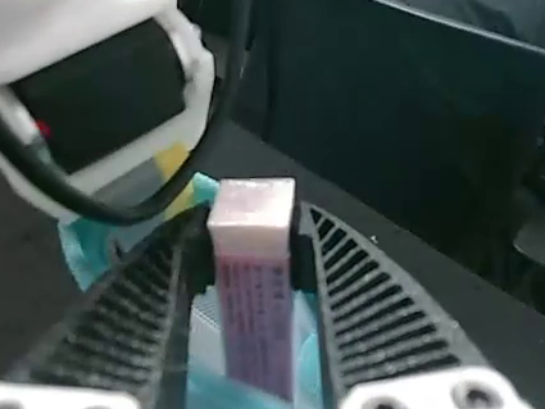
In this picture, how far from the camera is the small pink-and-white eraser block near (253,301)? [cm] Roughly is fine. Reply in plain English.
The distance from the camera to the small pink-and-white eraser block near (253,301) is 13 cm.

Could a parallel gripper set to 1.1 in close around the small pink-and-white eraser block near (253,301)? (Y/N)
Y

